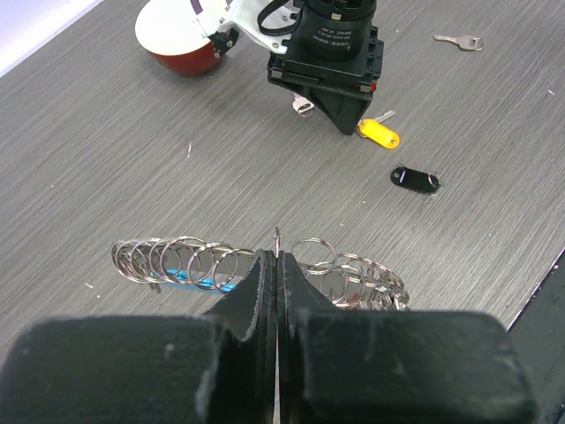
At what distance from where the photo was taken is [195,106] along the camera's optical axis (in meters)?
0.441

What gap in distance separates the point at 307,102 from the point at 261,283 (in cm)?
35.7

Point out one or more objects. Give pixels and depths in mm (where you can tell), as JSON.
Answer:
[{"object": "plain key", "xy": [458, 41], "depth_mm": 429}, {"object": "keyring", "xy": [190, 258]}, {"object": "black-tagged key", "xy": [415, 179], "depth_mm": 361}, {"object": "yellow-tagged key", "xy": [378, 132], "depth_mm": 386}, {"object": "blue tag", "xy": [201, 280]}]

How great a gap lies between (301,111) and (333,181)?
0.331ft

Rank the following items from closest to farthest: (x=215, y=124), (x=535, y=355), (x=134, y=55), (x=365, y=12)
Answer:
(x=365, y=12) → (x=535, y=355) → (x=215, y=124) → (x=134, y=55)

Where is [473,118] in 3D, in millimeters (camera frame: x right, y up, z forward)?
(214, 107, 387)

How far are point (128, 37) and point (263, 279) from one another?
0.539m

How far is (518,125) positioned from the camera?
378 mm

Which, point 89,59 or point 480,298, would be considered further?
point 89,59

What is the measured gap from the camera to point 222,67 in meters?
0.460

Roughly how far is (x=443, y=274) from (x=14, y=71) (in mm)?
637

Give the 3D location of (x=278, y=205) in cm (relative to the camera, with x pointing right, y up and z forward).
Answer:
(-0.5, 0.9, 37.5)

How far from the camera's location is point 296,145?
0.401 metres

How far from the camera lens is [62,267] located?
1.239 ft

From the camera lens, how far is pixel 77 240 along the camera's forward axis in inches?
15.27

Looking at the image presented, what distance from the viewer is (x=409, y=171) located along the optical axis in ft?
1.198

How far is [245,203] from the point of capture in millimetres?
381

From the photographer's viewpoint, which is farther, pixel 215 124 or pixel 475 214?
pixel 215 124
